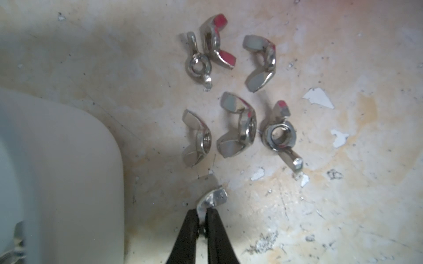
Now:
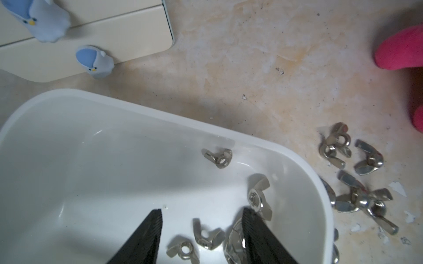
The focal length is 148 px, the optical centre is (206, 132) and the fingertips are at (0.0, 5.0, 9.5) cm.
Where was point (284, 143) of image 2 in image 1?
[133, 74]
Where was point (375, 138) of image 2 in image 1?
[276, 25]
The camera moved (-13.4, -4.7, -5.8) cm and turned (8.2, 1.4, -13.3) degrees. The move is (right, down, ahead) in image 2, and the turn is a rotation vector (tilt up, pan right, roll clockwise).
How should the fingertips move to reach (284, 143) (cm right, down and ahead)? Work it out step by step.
In image 1: (133, 74)
Lens distortion: small
Without the rotation = (133, 74) rotated by (-8.2, -1.4, 13.3) degrees = (145, 82)
Disparity in x = 145 - 284 = -139 px
Pixels from centre = 145 - 206 = -61 px
Depth = (focal length * move right - pixels from centre * move ahead) / disparity = (148 * (-13.4) - (-61) * (-5.8)) / (-139) = (-1983.2 - 353.8) / (-139) = -2337 / (-139) = 16.8 cm
Right of the camera = (x - centre x) * depth / focal length = (284 - 206) * 16.8 / 148 = 8.9 cm
Down from the camera = (y - centre y) * depth / focal length = (143 - 132) * 16.8 / 148 = 1.2 cm
From the fingertips = (right, down, depth) - fingertips = (8.9, 1.2, 16.8) - (0.0, 5.0, 9.5) = (8.9, -3.8, 7.3) cm
Between the fingers? no
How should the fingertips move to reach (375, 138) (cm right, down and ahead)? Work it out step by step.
In image 1: (276, 25)
Lens distortion: small
Without the rotation = (276, 25) rotated by (-8.2, -1.4, 13.3) degrees = (285, 72)
Disparity in x = 285 - 375 = -90 px
Pixels from centre = 285 - 206 = 79 px
Depth = (focal length * move right - pixels from centre * move ahead) / disparity = (148 * (-13.4) - 79 * (-5.8)) / (-90) = (-1983.2 - (-458.2)) / (-90) = -1525 / (-90) = 16.9 cm
Right of the camera = (x - centre x) * depth / focal length = (375 - 206) * 16.9 / 148 = 19.3 cm
Down from the camera = (y - centre y) * depth / focal length = (138 - 132) * 16.9 / 148 = 0.7 cm
From the fingertips = (right, down, depth) - fingertips = (19.3, 0.7, 16.9) - (0.0, 5.0, 9.5) = (19.3, -4.3, 7.4) cm
Between the fingers? no
